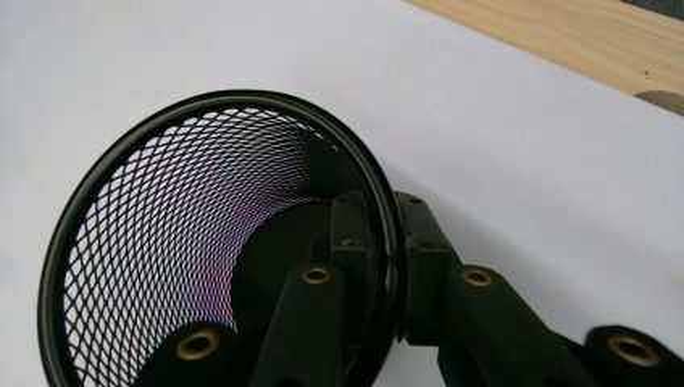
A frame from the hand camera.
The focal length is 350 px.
Question: What distance separates the surface at <441, 20> from the surface at <425, 113>? In centimeters, please. Number only.
Answer: 7.8

Question: How far does the camera sit from the surface at <333, 34>? In centimeters, please. Number only.
Answer: 25.5

Question: What's the depth of the surface at <441, 20> in this frame? In centimeters, please. Number only.
Answer: 24.5

Question: Which object lies further away from the lens, the surface at <618, 284> or the surface at <650, 63>?
Answer: surface at <650, 63>

Question: depth of the surface at <633, 179>
In centimeters, please. Number only.
Answer: 18.6

